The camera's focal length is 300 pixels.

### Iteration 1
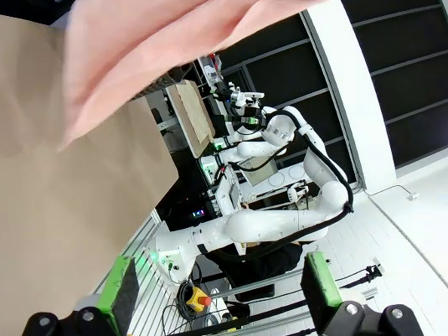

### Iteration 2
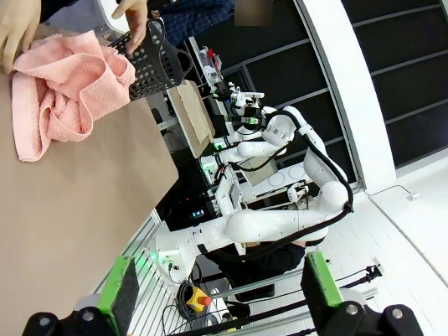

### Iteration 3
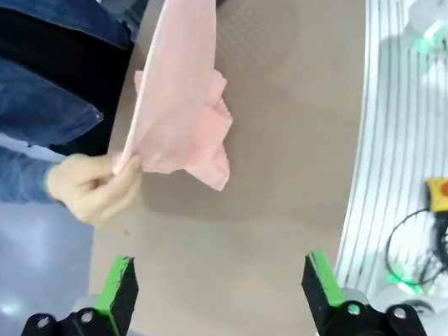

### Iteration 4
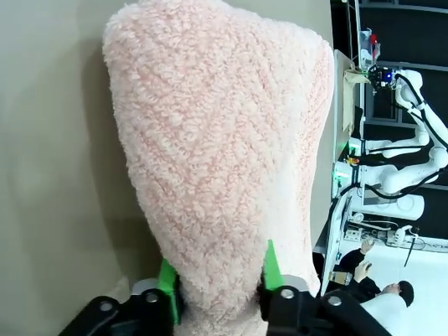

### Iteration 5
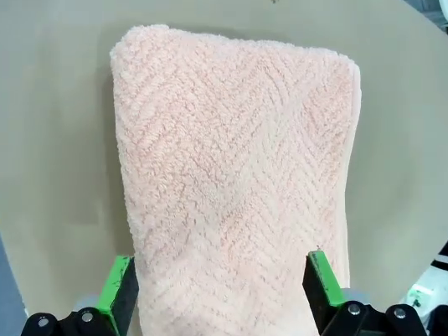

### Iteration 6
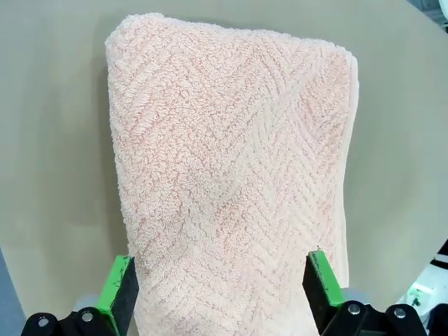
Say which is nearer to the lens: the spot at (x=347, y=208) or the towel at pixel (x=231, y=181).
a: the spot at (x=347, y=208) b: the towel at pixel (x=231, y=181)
b
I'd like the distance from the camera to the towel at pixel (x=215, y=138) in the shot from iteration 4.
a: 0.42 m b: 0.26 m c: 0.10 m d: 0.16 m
c
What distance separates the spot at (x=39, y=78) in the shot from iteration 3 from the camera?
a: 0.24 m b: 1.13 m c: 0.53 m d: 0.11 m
c
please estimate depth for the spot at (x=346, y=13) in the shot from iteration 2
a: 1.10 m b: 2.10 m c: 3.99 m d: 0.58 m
c
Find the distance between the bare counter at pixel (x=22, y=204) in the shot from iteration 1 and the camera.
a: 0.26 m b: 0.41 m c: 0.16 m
b
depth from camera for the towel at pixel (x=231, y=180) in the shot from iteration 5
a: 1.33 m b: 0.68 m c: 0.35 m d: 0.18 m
d
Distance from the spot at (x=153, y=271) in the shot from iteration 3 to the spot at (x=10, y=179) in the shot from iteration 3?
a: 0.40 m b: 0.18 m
a
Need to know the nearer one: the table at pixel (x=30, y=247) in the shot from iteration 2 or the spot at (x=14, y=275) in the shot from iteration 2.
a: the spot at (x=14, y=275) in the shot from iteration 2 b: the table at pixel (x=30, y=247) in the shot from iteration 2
a
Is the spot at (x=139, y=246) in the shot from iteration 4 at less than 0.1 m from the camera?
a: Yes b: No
b
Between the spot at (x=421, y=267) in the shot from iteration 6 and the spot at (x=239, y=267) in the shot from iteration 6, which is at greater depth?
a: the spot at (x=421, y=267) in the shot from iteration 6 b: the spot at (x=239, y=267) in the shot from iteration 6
a
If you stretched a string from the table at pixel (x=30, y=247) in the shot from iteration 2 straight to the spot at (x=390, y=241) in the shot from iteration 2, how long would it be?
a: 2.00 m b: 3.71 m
b
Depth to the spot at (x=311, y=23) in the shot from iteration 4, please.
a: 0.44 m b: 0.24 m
a
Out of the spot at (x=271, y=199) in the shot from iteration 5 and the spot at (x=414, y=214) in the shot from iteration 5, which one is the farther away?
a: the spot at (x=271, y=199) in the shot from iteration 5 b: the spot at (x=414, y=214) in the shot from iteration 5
b
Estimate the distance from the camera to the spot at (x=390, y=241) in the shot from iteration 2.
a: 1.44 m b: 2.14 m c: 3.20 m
c
